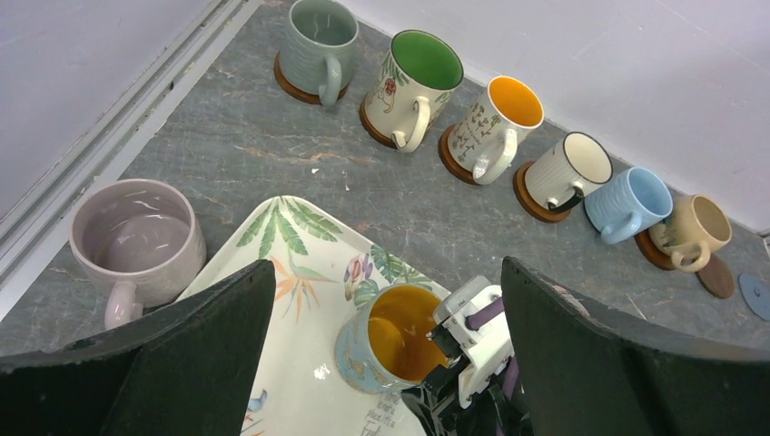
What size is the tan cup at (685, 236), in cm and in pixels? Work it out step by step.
Physical span ~ 11.1 cm
Edges: (669, 254), (717, 204)
Span in the image = sqrt((717 - 669)**2 + (254 - 204)**2) = 69 px
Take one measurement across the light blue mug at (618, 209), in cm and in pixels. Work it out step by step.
Physical span ~ 12.6 cm
Edges: (593, 225), (663, 183)
Span in the image = sqrt((663 - 593)**2 + (225 - 183)**2) = 82 px
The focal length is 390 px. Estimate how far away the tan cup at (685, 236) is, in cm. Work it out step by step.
Distance = focal length * physical span / span in the image = 390 * 11.1 / 69 = 62.7 cm
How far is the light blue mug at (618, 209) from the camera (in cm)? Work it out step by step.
Distance = focal length * physical span / span in the image = 390 * 12.6 / 82 = 59.9 cm
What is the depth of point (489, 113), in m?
0.500
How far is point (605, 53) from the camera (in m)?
0.637
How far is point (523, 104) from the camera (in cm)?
53.6
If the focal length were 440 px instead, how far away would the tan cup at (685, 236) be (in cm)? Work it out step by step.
Distance = focal length * physical span / span in the image = 440 * 11.1 / 69 = 70.8 cm
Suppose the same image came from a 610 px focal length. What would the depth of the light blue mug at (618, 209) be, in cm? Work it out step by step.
Distance = focal length * physical span / span in the image = 610 * 12.6 / 82 = 93.7 cm
